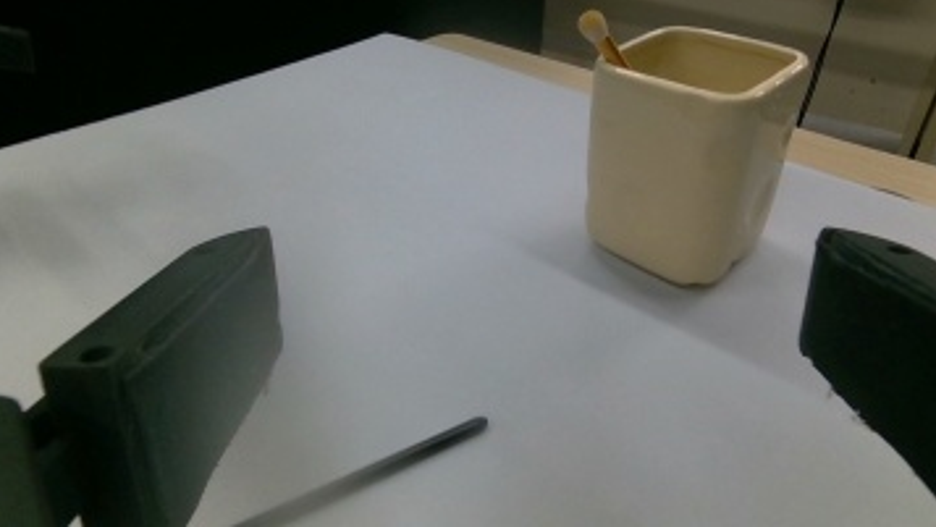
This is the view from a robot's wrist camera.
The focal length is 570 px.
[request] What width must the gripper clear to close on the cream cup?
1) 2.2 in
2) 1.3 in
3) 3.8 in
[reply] 3
